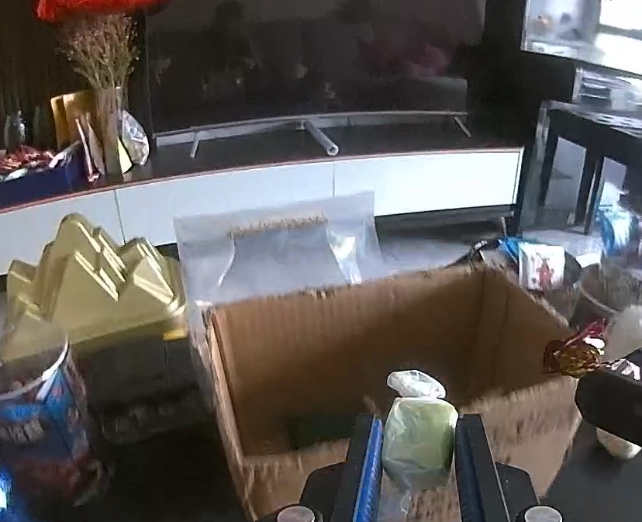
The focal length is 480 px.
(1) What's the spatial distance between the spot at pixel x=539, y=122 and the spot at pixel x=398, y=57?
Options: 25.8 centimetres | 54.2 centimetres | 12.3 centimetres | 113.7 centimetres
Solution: 54.2 centimetres
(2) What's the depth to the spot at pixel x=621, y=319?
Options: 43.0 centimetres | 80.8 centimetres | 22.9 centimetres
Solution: 43.0 centimetres
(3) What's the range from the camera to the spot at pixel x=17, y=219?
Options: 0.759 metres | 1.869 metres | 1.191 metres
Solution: 1.191 metres
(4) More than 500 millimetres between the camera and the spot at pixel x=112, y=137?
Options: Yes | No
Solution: Yes
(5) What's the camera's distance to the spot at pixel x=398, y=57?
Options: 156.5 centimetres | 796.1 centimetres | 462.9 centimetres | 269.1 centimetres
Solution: 156.5 centimetres
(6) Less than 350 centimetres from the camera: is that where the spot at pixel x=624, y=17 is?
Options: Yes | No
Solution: Yes
